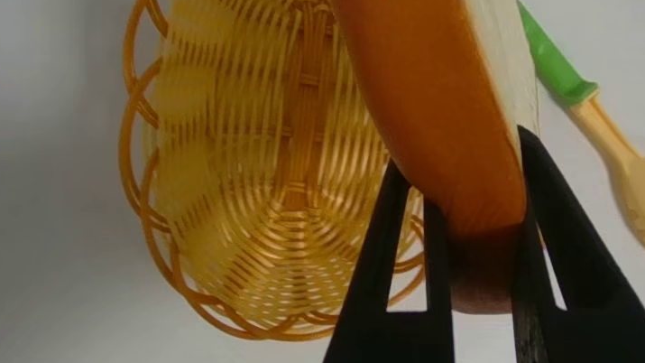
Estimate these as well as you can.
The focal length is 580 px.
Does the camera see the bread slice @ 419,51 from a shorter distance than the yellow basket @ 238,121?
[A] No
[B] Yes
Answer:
[B] Yes
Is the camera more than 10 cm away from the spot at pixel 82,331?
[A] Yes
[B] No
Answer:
[A] Yes
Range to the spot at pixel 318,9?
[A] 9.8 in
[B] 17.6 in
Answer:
[A] 9.8 in
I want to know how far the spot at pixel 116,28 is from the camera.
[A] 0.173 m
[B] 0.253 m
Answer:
[B] 0.253 m
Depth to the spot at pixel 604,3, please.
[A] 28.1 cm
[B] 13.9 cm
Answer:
[A] 28.1 cm
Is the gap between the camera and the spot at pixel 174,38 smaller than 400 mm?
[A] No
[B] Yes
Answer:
[B] Yes
